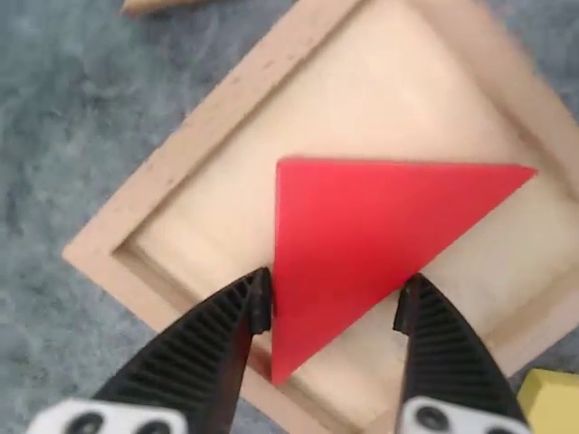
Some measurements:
Report the point-to-point distance between the red triangle located at <362, 226> and the tray located at <180, 154>.
Options: 2.6 centimeters | 1.2 centimeters | 5.7 centimeters

5.7 centimeters

depth from camera for the tray located at <180, 154>
Options: 66.2 centimeters | 11.7 centimeters | 20.9 centimeters | 37.2 centimeters

11.7 centimeters

Range to the spot at <526, 248>?
Options: 7.1 centimeters | 13.3 centimeters | 25.0 centimeters | 3.8 centimeters

13.3 centimeters

Work out how far the spot at <538, 245> is from the spot at <327, 240>.
Options: 7.0 centimeters | 10.8 centimeters | 4.6 centimeters

7.0 centimeters

Give the depth of the red triangle located at <362, 226> relative to the camera.
Options: 2.7 centimeters | 5.7 centimeters | 1.3 centimeters | 12.0 centimeters

12.0 centimeters

How far from the camera would you say the spot at <327, 240> is?
Options: 3.6 centimeters | 12.1 centimeters | 6.6 centimeters | 1.9 centimeters

12.1 centimeters

Need depth of the spot at <327, 77> from the camera.
Options: 3.1 centimeters | 6.0 centimeters | 11.7 centimeters | 22.8 centimeters

11.7 centimeters

